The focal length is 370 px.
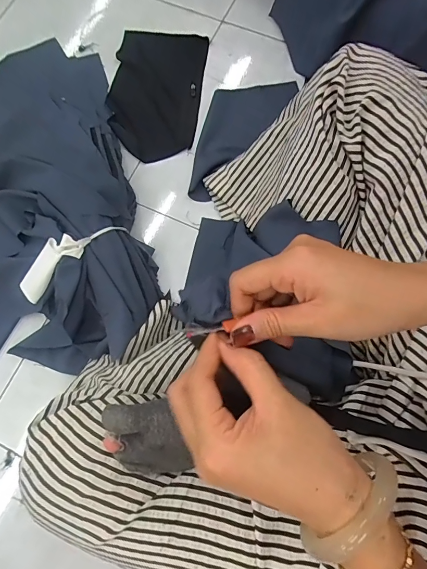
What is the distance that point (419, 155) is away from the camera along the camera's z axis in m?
0.399

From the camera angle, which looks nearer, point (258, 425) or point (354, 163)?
point (258, 425)

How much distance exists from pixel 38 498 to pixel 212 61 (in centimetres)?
69.5

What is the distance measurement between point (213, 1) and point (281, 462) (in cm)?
78.8

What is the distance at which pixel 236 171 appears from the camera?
1.856 ft

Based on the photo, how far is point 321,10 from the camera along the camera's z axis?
1.905 ft

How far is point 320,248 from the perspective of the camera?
230 millimetres

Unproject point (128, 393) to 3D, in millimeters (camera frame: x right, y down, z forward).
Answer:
(-92, 119, 403)

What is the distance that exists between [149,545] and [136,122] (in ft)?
1.930

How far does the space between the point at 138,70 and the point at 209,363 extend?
59.2 centimetres

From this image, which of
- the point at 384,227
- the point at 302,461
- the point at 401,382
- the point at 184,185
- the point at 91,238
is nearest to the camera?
the point at 302,461

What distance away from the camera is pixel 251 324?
235mm

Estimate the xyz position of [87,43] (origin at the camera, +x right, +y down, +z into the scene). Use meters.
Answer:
(-0.228, -0.436, 0.667)

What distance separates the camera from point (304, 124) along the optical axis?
17.10 inches

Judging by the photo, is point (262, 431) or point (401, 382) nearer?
point (262, 431)

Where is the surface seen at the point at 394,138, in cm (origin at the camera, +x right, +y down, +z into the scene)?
(19.7, -15.8, 40.0)

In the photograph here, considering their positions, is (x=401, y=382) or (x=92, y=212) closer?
(x=401, y=382)

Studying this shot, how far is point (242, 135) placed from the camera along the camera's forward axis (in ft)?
1.994

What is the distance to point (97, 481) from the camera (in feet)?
1.146

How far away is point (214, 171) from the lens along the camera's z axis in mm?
593

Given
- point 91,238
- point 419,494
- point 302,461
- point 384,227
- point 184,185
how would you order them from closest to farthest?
1. point 302,461
2. point 419,494
3. point 384,227
4. point 91,238
5. point 184,185

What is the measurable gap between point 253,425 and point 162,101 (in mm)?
587

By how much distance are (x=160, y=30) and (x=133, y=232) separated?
15.34 inches
